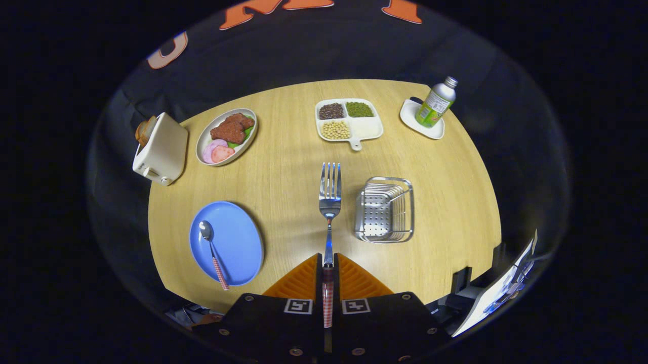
Question: the depth at the cutlery holder at 385,210?
A) 18 centimeters
B) 6 centimeters
C) 30 centimeters
D) 11 centimeters
Answer: C

Question: What distance is the glossy spoon at 211,245 from the camera at?
A) 43 centimeters
B) 30 centimeters
Answer: B

Question: Are the camera and the bench at 430,202 separated by more than 68 centimeters?
A) No
B) Yes
Answer: A

Question: What distance is there between the cutlery holder at 385,210 and the plate at 238,242?
A) 31 centimeters
B) 16 centimeters
C) 9 centimeters
Answer: A

